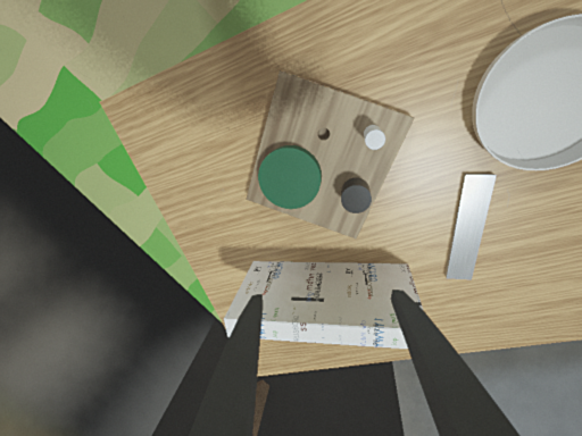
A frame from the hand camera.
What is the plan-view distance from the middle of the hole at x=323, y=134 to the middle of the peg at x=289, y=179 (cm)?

4.4 cm

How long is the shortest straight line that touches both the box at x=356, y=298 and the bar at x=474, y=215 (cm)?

3.3 cm

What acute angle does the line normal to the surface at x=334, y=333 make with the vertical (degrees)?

0°

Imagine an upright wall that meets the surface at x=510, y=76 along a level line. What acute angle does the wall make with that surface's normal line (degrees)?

0°

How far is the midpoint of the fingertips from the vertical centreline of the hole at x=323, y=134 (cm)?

3.1 cm

